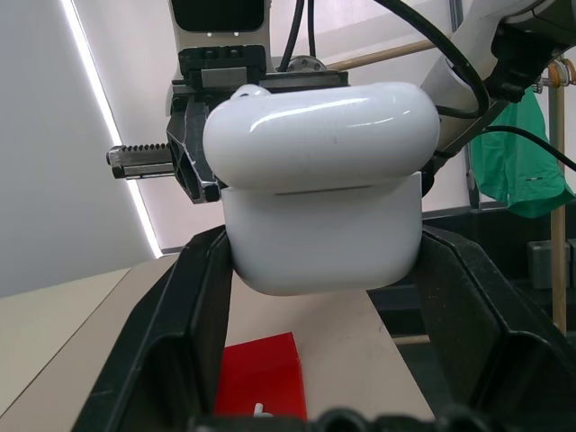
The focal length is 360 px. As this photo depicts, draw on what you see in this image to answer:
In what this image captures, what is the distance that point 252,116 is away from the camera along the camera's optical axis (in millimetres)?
71

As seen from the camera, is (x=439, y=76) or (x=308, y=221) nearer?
(x=308, y=221)

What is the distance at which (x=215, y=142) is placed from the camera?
73 mm

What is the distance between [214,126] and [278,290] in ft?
0.139

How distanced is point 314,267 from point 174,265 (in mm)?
32

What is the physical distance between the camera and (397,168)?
0.075 metres

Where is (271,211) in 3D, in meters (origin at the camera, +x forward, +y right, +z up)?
(0.084, -0.004, 0.002)

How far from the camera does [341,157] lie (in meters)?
0.071

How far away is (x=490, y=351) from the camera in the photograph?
61mm

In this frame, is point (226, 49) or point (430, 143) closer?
point (430, 143)

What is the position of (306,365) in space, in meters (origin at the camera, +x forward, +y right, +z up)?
(0.305, 0.015, -0.126)

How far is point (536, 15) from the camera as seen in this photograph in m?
0.213

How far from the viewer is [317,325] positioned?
35.8 centimetres

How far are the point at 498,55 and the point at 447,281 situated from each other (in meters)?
0.234

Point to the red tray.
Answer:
(262, 373)

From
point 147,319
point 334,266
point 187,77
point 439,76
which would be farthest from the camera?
point 439,76

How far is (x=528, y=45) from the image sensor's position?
0.754 ft
